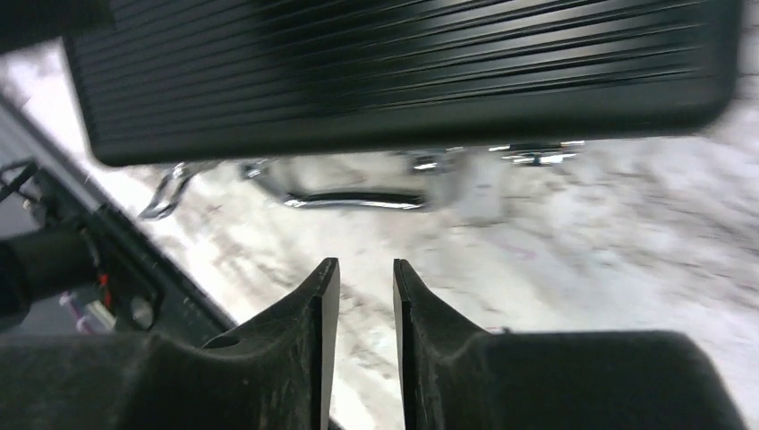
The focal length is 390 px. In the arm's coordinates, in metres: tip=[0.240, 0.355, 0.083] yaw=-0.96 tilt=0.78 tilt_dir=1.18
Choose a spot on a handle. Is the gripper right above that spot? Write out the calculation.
Handle: at (353, 200)
Spot straight below the gripper: (432, 226)
Gap right in the image ≈ -0.042 m
Gap up in the image ≈ 0.013 m
Image right, in the arm's axes = (cos(yaw), sin(yaw)) = (cos(-0.96), sin(-0.96)) = (0.574, -0.819)
Image up, in the arm's axes = (-sin(yaw), cos(yaw)) = (0.819, 0.574)
Move = gap right × image right + gap up × image up = -0.042 × (0.574, -0.819) + 0.013 × (0.819, 0.574) = (-0.013, 0.042) m
Goal = tip + move = (0.240, 0.355) + (-0.013, 0.042) = (0.227, 0.397) m
Distance to move = √((-0.013)² + 0.042²) = 0.044 m
Lined up (within 0.02 m)? 0.044 ≥ 0.02, so no
